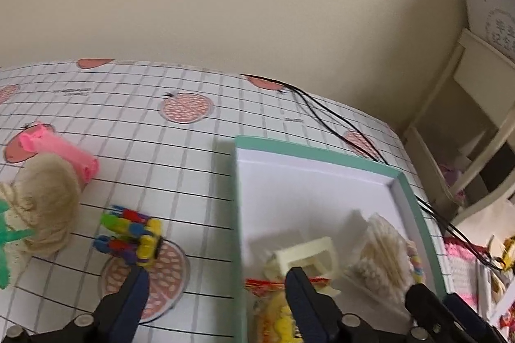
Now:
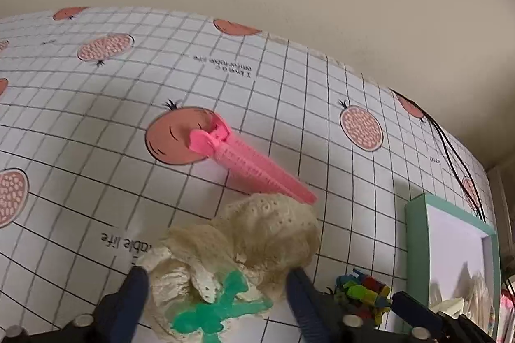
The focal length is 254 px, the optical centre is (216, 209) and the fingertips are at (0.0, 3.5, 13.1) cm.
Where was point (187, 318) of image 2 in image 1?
out of view
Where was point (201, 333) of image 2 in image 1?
out of view
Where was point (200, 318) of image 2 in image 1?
out of view
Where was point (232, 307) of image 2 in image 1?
[7, 234]
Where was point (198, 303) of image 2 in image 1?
out of view
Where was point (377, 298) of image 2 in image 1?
[131, 225]
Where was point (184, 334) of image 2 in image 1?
out of view
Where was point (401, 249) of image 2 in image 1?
[220, 198]
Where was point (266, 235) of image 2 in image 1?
[31, 181]
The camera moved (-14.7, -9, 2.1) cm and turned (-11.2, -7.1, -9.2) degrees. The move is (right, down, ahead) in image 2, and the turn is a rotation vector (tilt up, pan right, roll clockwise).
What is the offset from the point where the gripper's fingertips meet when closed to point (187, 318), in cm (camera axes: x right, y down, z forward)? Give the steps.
Same point in image 1: out of view, so can't triangulate
Estimated depth ≈ 13.4 cm
Right of the camera ≈ -1.7 cm
Down from the camera ≈ 6.2 cm
From the fingertips = (right, down, depth) - fingertips = (-1.7, 6.2, 13.4) - (0.0, 3.5, 13.1) = (-1.7, 2.7, 0.3) cm
Between the fingers? no
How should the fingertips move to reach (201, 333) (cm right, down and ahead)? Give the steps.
Same point in image 1: out of view, so can't triangulate
Estimated depth ≈ 13.9 cm
Right of the camera ≈ -0.9 cm
Down from the camera ≈ 7.4 cm
From the fingertips = (right, down, depth) - fingertips = (-0.9, 7.4, 13.9) - (0.0, 3.5, 13.1) = (-0.9, 3.9, 0.8) cm
Between the fingers? no
